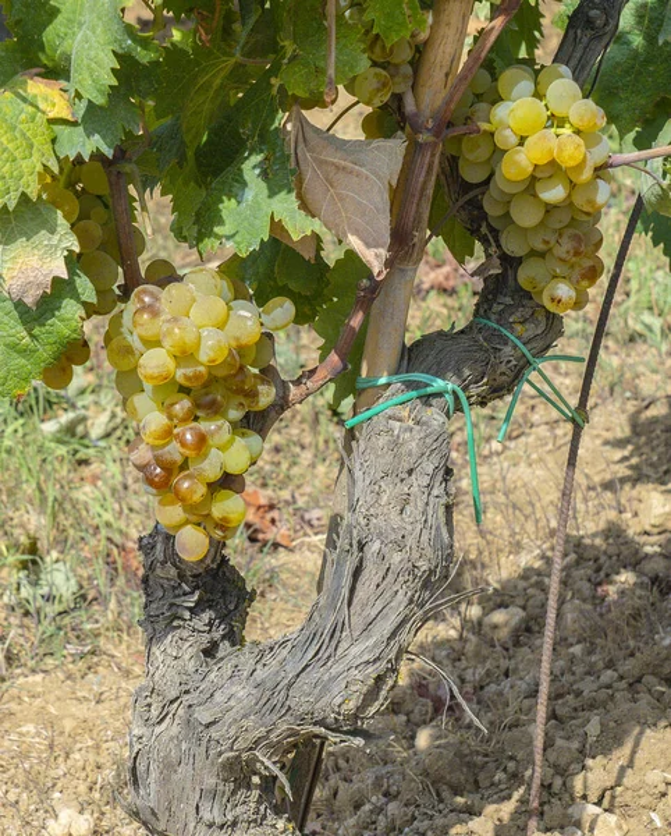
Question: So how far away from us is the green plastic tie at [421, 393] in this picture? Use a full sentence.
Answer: The photo places the green plastic tie at [421, 393] at a depth of 88.7 cm.

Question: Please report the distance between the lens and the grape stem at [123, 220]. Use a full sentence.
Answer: Measured from the camera, the grape stem at [123, 220] is 83.6 cm away.

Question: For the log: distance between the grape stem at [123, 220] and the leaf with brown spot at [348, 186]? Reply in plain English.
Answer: Straight-line distance, the grape stem at [123, 220] to the leaf with brown spot at [348, 186]: 12.2 cm.

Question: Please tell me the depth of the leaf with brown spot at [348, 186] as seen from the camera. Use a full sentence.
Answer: The distance between the lens and the leaf with brown spot at [348, 186] is 80.3 cm.

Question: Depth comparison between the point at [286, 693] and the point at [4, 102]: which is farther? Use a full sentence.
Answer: Of the point at [286, 693] and the point at [4, 102], the more remote from the camera is the point at [286, 693].

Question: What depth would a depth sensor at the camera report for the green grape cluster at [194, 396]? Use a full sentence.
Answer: The photo places the green grape cluster at [194, 396] at a depth of 82.0 cm.

